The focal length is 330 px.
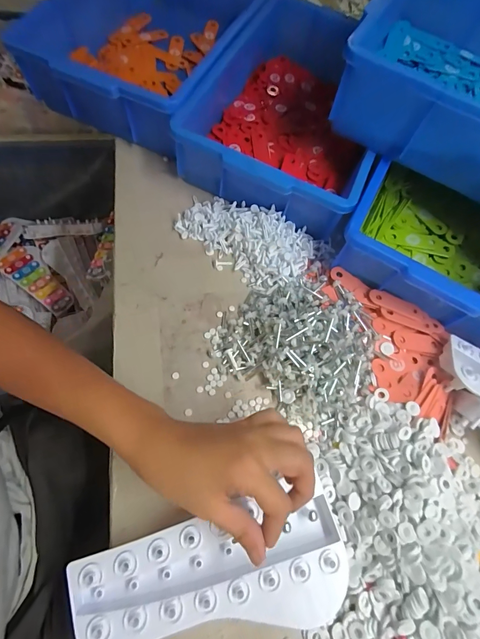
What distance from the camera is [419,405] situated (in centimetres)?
37.0

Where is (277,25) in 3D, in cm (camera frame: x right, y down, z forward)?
(6.1, -47.8, 52.5)

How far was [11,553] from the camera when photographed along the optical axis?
33.5cm

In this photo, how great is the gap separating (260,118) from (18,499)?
60.1 cm

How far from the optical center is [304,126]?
50.7 cm

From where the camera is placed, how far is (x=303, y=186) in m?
0.379

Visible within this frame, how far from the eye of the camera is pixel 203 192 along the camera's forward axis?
1.554 feet

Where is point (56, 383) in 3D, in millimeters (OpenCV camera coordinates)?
(-157, 54, 293)

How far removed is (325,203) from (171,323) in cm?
23.3

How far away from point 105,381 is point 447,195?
0.503 m

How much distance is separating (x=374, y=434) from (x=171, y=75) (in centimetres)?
61.4

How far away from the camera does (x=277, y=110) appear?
0.526 meters

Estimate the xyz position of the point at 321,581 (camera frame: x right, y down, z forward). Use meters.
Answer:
(0.072, 0.229, 0.296)

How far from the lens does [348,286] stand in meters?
0.417

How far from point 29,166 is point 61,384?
0.793 meters

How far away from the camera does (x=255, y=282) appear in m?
0.434

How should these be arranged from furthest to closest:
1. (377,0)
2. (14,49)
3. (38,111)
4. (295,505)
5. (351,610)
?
(38,111)
(14,49)
(377,0)
(351,610)
(295,505)

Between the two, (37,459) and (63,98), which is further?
(63,98)

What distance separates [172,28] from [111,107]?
0.313 meters

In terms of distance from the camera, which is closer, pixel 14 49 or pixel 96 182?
pixel 14 49

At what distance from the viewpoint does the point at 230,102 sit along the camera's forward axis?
0.521 meters

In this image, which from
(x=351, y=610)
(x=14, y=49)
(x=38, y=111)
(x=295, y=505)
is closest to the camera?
(x=295, y=505)

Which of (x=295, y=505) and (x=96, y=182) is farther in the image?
(x=96, y=182)
